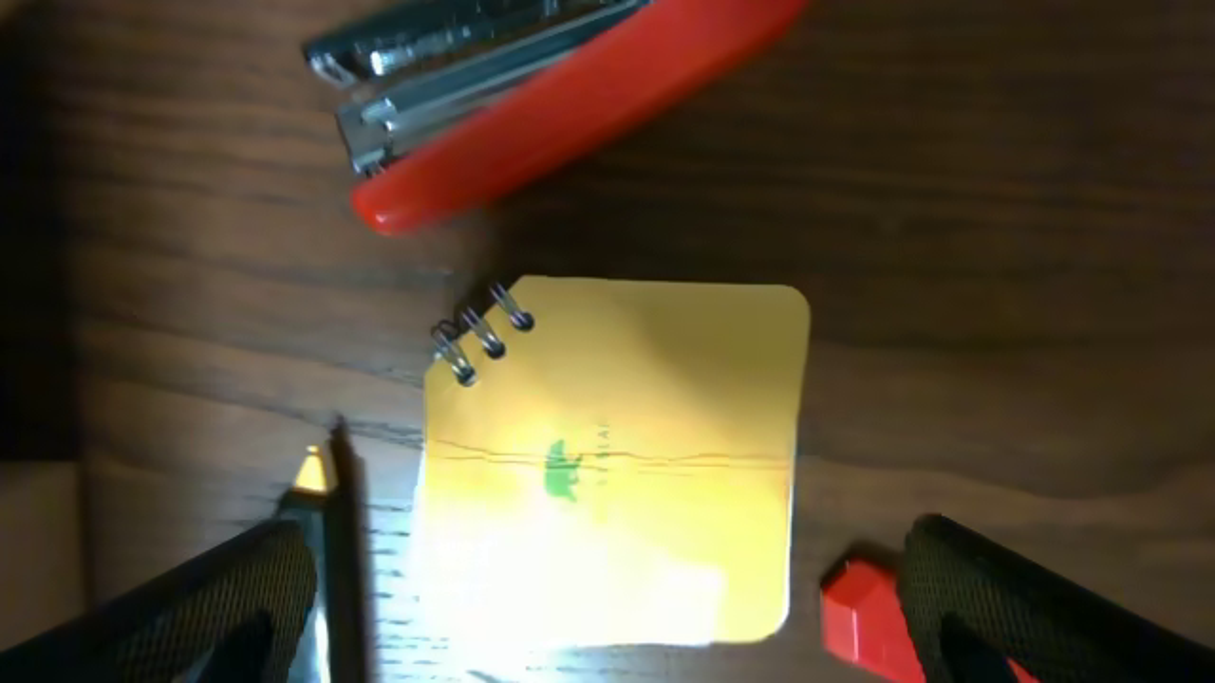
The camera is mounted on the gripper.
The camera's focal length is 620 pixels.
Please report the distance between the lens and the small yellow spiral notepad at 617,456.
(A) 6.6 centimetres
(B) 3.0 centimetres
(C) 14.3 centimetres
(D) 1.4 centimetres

(C)

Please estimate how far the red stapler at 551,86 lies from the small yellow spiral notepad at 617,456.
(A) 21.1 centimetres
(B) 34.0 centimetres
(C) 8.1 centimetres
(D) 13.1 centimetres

(C)

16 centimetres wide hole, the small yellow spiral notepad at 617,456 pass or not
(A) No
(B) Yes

(B)

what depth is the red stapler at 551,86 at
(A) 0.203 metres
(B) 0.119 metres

(B)

